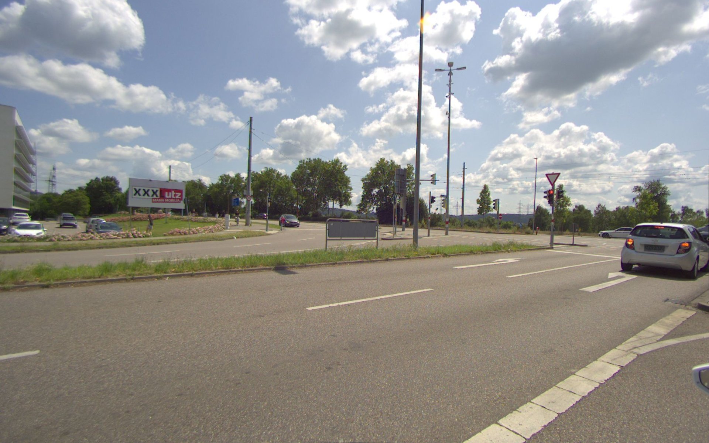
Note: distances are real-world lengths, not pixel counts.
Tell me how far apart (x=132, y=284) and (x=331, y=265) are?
462 centimetres

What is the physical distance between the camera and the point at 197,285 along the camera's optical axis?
673 cm

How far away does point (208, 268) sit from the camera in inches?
325

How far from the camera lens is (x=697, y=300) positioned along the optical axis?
6.71m

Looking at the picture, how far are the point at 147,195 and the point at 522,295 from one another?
204 ft

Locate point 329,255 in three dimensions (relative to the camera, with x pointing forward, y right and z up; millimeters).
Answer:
(10593, -795, -873)

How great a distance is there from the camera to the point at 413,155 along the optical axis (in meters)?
13.6

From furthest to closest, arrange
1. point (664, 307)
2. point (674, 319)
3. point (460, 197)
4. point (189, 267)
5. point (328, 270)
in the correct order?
point (460, 197) > point (328, 270) > point (189, 267) > point (664, 307) > point (674, 319)

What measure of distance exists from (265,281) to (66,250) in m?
13.8

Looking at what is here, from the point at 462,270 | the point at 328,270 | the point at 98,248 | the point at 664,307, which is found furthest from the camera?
the point at 98,248

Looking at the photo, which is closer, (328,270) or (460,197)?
(328,270)

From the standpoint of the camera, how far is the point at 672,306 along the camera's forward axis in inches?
260

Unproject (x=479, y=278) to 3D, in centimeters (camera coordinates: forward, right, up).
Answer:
(852, 287, -124)

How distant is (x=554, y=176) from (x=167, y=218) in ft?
192

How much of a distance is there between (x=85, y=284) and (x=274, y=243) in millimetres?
13215

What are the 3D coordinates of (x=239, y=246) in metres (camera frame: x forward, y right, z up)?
(17.20, -5.57, -1.03)

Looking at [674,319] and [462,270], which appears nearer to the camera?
[674,319]

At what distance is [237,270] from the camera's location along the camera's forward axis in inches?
330

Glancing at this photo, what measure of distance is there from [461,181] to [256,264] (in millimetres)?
65899

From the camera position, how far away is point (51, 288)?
6156 millimetres

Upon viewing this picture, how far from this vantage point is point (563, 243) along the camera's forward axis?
21806 mm

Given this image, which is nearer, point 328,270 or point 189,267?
point 189,267

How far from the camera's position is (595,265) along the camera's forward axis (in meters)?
11.6
